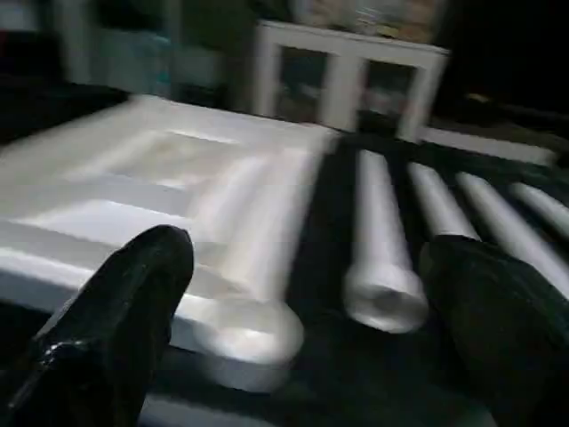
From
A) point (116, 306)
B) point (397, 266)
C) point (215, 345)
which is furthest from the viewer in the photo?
point (397, 266)

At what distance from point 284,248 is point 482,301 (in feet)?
0.761

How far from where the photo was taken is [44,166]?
0.364m

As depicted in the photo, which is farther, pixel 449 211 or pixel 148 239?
pixel 449 211

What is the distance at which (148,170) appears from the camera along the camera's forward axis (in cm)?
39.4

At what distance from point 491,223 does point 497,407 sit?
1.172 ft

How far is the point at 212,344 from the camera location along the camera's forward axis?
0.677ft

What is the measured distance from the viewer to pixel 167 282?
79 mm

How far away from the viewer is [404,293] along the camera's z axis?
0.858ft

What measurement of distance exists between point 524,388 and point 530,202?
0.470 m

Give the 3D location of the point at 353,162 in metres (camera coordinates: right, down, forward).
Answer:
(0.103, -0.081, 0.515)

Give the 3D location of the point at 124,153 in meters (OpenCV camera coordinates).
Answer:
(-0.192, -0.078, 0.426)

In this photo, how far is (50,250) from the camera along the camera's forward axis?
0.235 meters

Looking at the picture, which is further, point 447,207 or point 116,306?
point 447,207

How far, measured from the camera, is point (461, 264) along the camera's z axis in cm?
8.1

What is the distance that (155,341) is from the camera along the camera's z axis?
73 millimetres

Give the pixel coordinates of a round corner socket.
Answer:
[249,334]
